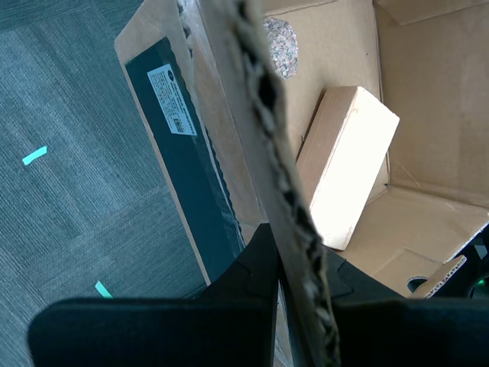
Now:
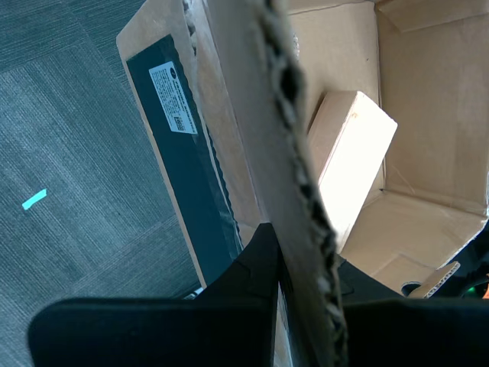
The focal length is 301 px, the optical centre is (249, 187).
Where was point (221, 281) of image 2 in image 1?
on the gripper
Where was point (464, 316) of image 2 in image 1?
on the gripper
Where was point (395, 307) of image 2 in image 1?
on the gripper
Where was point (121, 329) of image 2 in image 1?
on the gripper
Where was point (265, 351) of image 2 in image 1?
on the gripper
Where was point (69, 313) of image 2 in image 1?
on the gripper
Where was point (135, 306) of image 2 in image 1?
on the gripper
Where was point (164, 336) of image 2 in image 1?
on the gripper
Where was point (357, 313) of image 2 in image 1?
on the gripper
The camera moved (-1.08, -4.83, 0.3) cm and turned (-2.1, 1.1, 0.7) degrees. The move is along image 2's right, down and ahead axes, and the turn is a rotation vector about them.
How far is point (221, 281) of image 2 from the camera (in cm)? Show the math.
Match in image 1: it moves with the camera, so can't triangulate
Depth ≈ 6.3 cm
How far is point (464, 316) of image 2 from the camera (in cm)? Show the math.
Match in image 1: it moves with the camera, so can't triangulate
Depth ≈ 3.4 cm
